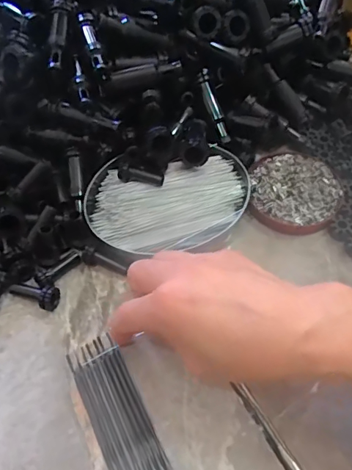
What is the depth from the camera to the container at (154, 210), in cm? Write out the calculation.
Opposite edges: (82, 210), (250, 191)
Physical span across the line of sight ≈ 14.2 cm
Span in pixels = √((250 - 82)² + (210 - 191)²) = 169 px
Focal length ≈ 460 px
Distance = focal length × physical span / span in pixels = 460 × 14.2 / 169 = 38.7 cm
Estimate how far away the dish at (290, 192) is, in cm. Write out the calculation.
Opposite edges: (251, 192), (344, 192)
Physical span across the line of sight ≈ 8.0 cm
Span in pixels = 344 - 251 = 93 px
Distance = focal length × physical span / span in pixels = 460 × 8.0 / 93 = 39.6 cm
